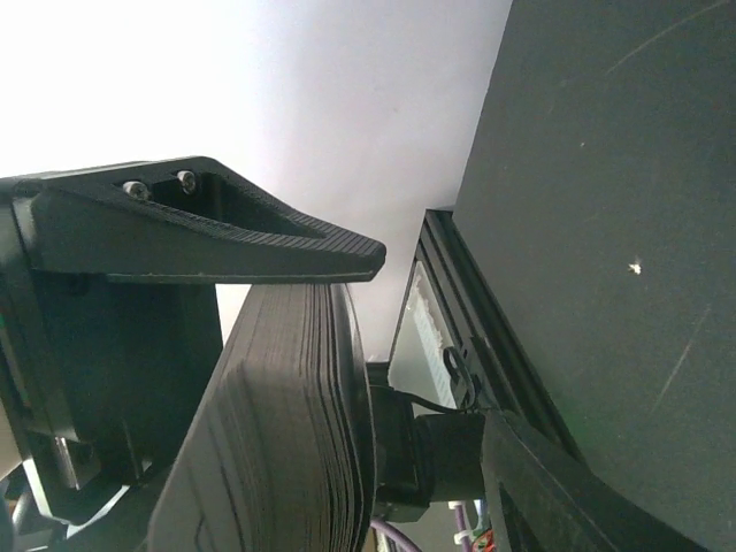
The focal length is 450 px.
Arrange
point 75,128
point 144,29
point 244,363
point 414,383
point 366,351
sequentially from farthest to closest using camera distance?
point 366,351 → point 414,383 → point 75,128 → point 144,29 → point 244,363

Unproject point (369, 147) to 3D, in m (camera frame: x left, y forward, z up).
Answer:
(-0.007, 0.515, 0.148)

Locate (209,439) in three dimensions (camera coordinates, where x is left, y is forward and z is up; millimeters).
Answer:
(23, 67, -24)

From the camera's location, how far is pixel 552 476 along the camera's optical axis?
0.063m

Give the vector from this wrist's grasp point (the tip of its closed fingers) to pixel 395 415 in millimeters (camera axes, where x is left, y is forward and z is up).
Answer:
(-20, 225, -65)

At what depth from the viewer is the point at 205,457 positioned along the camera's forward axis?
67mm

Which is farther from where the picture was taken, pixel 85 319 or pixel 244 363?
pixel 85 319

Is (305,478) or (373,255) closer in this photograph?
(305,478)

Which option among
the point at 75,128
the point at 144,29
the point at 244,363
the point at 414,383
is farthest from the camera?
the point at 414,383

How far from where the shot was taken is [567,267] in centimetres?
28.7

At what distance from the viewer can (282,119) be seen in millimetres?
484

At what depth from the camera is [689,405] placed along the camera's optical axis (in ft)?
0.644

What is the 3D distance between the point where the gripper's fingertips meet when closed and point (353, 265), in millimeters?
38

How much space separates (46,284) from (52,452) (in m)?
0.052

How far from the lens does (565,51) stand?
29.8 cm

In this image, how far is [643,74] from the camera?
23.0 cm

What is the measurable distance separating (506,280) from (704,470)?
197mm

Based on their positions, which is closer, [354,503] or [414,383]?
[354,503]

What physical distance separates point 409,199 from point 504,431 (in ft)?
1.639

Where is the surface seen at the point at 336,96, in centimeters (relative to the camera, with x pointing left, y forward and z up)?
(2.9, 47.5, 19.2)

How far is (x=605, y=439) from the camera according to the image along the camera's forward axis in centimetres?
24.7

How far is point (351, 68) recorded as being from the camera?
18.09 inches

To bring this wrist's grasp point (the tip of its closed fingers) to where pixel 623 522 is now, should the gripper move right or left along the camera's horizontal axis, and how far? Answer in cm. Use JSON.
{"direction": "right", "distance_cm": 2.8}

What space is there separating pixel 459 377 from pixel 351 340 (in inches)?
13.48

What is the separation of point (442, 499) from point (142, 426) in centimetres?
25.5

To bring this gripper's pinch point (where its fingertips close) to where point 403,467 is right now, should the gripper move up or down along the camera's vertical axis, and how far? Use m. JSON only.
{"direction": "down", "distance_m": 0.094}

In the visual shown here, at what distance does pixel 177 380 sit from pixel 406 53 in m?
0.419
